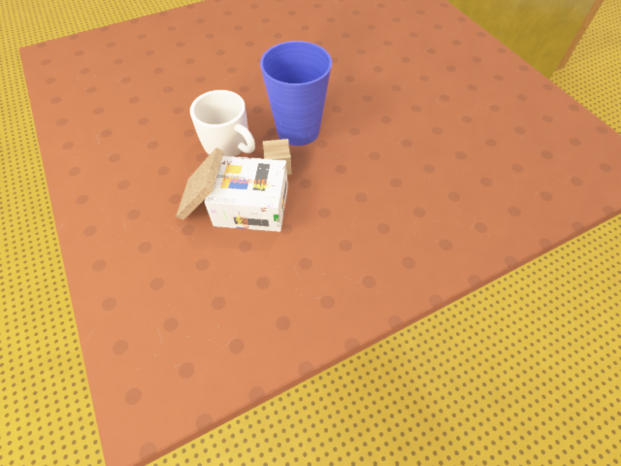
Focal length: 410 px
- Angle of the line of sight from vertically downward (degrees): 32
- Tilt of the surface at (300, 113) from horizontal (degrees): 83
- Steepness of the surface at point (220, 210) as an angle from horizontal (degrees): 90
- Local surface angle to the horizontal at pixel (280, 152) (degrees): 1
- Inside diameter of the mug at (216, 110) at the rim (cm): 6.4
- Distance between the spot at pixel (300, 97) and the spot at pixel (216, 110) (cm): 14.5
